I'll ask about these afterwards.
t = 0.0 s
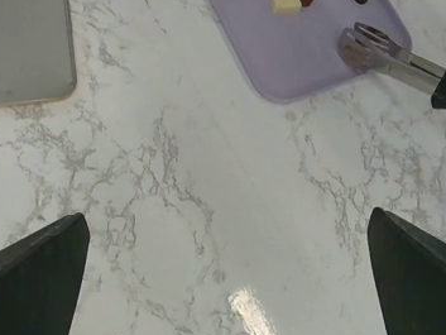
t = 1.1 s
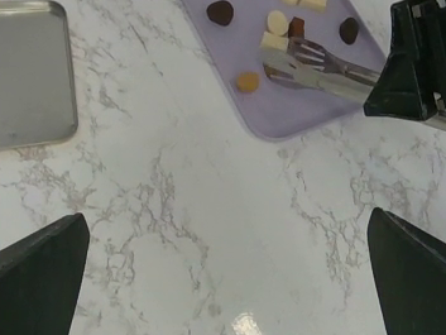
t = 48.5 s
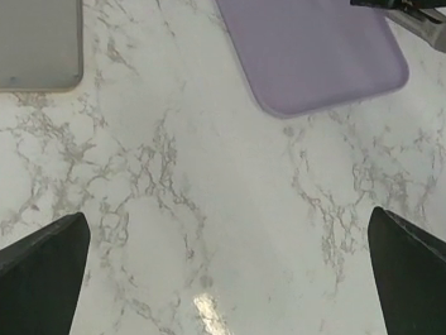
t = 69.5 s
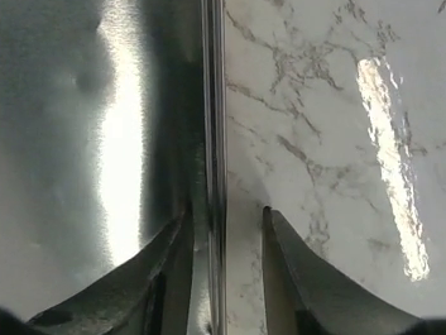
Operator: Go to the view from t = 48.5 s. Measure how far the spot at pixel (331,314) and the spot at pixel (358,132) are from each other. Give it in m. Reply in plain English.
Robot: About 0.216 m.
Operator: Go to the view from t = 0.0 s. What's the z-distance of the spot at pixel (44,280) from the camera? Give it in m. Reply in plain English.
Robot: I'd say 0.115 m.
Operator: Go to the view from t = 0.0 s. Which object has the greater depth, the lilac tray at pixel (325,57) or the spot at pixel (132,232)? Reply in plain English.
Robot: The lilac tray at pixel (325,57), it's more distant.
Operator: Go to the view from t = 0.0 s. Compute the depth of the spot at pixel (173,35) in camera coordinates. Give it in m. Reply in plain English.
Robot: The spot at pixel (173,35) sits about 0.556 m away.
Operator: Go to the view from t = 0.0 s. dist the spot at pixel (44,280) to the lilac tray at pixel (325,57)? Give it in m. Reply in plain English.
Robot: Just about 0.520 m.
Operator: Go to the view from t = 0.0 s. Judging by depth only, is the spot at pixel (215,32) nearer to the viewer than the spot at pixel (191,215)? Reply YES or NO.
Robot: NO
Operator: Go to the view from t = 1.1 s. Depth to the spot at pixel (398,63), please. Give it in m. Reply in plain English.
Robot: The camera is 0.414 m from the spot at pixel (398,63).
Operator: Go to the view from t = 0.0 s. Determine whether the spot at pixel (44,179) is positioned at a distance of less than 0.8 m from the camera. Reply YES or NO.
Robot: YES
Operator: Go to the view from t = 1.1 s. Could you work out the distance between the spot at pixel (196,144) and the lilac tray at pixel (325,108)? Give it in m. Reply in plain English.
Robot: About 0.171 m apart.
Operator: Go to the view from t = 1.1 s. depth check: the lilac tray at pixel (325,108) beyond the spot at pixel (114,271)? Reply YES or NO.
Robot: YES
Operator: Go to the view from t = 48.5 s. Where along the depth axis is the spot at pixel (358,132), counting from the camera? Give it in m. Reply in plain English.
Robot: 0.592 m from the camera.
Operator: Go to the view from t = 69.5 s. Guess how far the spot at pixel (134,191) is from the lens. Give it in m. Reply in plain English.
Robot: 0.149 m.
